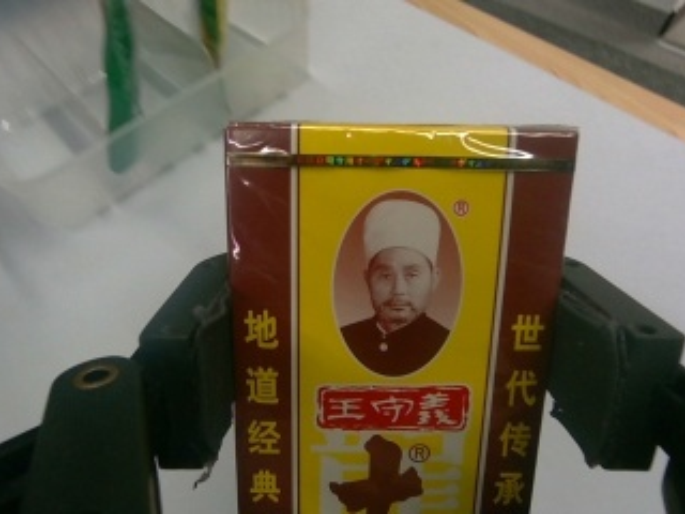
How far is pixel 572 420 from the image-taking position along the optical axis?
7.8 centimetres

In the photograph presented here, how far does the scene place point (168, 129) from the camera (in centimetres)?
28.4

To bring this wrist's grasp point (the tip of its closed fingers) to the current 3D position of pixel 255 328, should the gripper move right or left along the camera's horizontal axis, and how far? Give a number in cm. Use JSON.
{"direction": "left", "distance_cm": 2.4}

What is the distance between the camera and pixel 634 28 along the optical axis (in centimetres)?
139.7

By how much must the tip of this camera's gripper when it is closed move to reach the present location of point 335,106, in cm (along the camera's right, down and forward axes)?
(-1.4, -11.8, 22.4)

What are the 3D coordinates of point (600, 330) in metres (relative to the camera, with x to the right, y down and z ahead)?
(0.039, 0.011, 0.071)

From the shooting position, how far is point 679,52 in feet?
4.35

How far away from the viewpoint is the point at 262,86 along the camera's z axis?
1.050 feet

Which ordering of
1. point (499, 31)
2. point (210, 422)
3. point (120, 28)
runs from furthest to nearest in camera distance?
point (499, 31)
point (120, 28)
point (210, 422)

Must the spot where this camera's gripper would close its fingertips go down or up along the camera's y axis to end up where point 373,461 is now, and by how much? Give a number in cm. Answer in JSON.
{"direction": "down", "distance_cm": 2.9}

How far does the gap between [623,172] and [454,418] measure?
0.882 ft

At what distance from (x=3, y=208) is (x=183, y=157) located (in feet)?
0.39

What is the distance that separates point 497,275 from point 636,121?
1.003ft

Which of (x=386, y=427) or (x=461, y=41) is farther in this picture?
(x=461, y=41)

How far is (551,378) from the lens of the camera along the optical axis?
83mm

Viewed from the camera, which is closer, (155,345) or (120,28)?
(155,345)

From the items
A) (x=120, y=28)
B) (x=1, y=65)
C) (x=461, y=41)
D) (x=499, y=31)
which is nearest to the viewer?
(x=120, y=28)

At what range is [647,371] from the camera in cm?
6.6

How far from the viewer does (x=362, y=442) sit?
0.08m

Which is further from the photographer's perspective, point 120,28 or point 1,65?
point 1,65

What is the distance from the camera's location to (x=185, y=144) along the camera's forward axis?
1.002ft

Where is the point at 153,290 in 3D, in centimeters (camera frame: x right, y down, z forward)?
(-10.7, 1.9, 26.1)

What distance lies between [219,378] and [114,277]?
22.2 cm

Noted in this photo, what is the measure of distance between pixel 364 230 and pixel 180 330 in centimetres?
3.3

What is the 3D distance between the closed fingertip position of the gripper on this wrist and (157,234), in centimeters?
21.0

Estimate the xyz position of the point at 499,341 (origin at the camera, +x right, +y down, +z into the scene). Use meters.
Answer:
(0.027, 0.015, 0.081)

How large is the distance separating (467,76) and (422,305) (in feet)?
1.03
